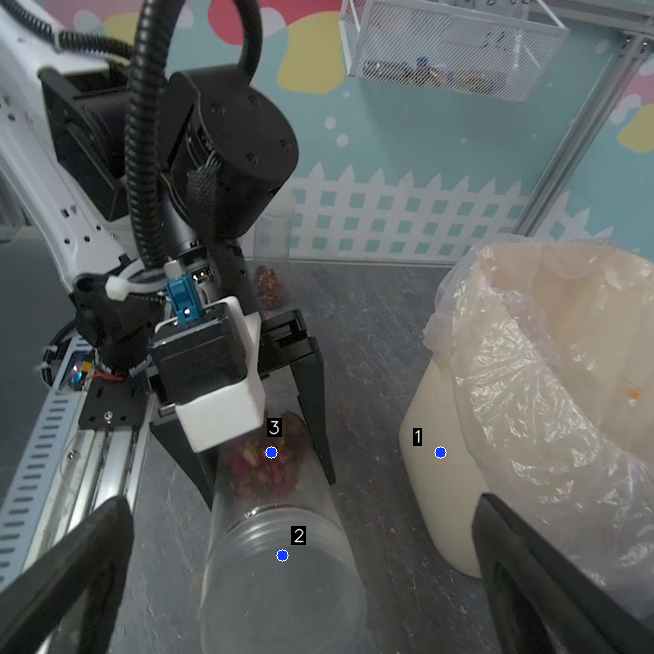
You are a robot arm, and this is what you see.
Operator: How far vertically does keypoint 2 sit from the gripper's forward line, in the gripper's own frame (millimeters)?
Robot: 47 mm down in the wrist view.
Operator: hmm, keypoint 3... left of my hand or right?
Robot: Left, I think.
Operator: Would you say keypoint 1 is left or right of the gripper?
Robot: Easy: right.
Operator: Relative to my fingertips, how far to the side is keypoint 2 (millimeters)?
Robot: Looks like 9 mm left.
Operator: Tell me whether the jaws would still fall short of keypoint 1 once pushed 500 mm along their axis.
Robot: Nope.
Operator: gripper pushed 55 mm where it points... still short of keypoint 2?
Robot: Nope.
